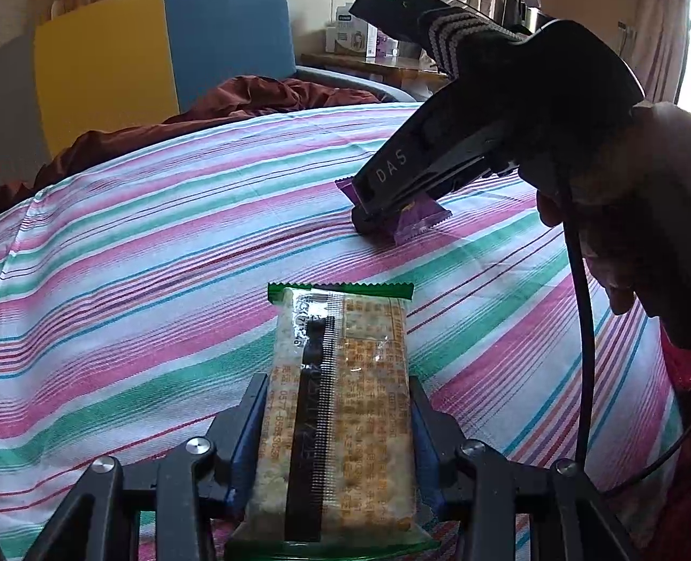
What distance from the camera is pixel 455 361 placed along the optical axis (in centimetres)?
13.9

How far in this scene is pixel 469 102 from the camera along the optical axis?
8.7cm

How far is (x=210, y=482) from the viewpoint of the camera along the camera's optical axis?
0.064 metres

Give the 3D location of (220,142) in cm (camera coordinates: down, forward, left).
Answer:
(-15.5, 32.4, 13.7)

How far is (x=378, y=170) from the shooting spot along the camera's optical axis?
12.7 centimetres

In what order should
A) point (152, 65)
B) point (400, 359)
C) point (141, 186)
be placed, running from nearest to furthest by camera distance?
point (400, 359) < point (141, 186) < point (152, 65)

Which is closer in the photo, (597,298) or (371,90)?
(597,298)

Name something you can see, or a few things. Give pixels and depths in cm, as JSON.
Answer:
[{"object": "cracker pack", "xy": [341, 415], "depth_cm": 9.4}, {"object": "striped cloth", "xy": [132, 266], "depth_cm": 17.0}]

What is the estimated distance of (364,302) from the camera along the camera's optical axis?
0.123 metres

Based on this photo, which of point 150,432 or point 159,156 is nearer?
point 150,432

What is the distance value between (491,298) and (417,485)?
12.0cm

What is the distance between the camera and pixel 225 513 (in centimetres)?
5.9

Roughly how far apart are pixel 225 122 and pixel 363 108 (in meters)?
0.208

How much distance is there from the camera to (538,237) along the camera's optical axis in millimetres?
228

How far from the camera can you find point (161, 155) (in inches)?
11.74

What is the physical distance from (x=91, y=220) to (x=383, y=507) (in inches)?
10.92

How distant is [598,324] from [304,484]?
191mm

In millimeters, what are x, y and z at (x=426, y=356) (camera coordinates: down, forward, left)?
(34, 141, -36)
